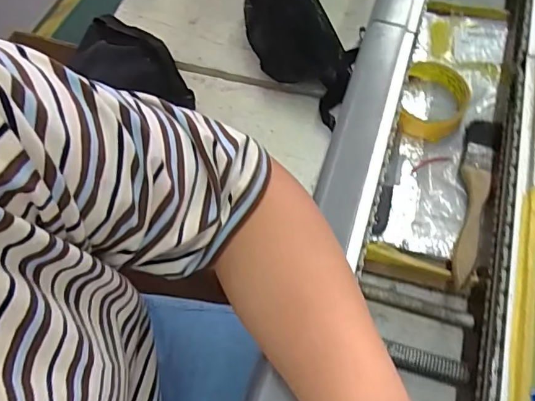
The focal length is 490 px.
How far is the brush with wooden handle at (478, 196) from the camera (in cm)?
49.6
